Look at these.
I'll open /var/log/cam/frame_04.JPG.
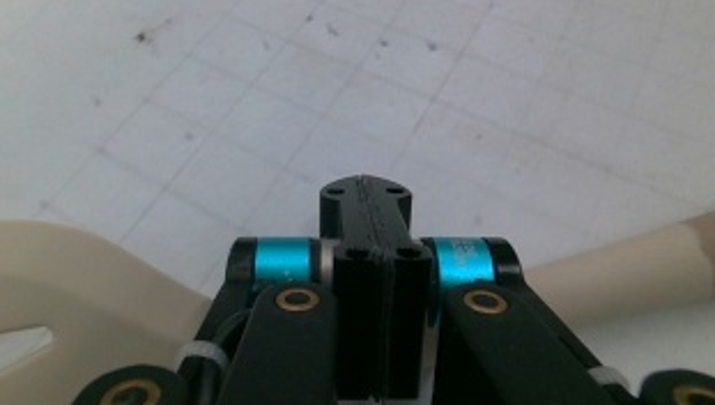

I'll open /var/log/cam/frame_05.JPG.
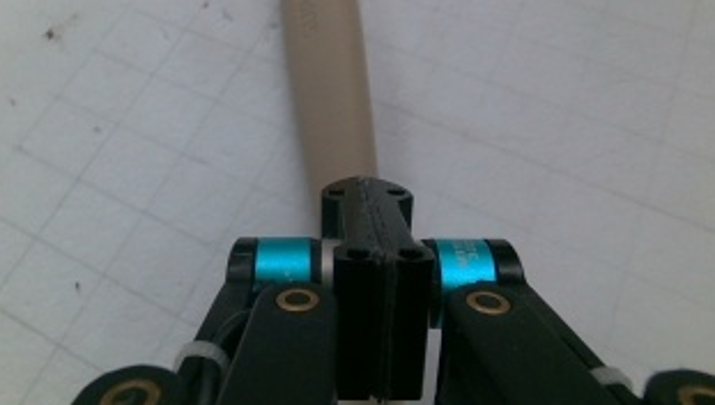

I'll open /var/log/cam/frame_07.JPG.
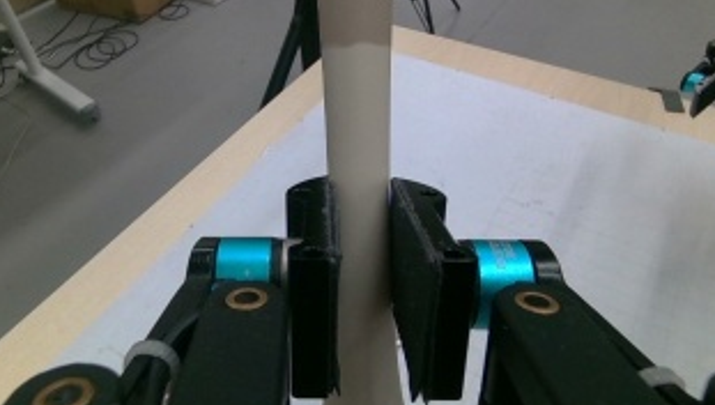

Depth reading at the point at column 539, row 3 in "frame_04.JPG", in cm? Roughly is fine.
The estimated depth of the point at column 539, row 3 in "frame_04.JPG" from the camera is 16 centimeters.
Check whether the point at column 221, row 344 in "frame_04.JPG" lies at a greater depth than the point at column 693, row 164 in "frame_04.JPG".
no
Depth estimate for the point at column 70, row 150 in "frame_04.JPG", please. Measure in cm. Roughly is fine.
Seen from the camera, the point at column 70, row 150 in "frame_04.JPG" lies at a depth of 13 centimeters.
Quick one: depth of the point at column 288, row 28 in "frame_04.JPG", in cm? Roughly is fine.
The point at column 288, row 28 in "frame_04.JPG" has a depth from the camera of 15 centimeters.
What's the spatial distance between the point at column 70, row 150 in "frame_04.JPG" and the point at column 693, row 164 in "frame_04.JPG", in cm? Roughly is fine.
The real-world distance between the point at column 70, row 150 in "frame_04.JPG" and the point at column 693, row 164 in "frame_04.JPG" is approximately 16 centimeters.
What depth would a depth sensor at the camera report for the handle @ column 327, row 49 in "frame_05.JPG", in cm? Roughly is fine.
The handle @ column 327, row 49 in "frame_05.JPG" is at a depth of 14 centimeters.
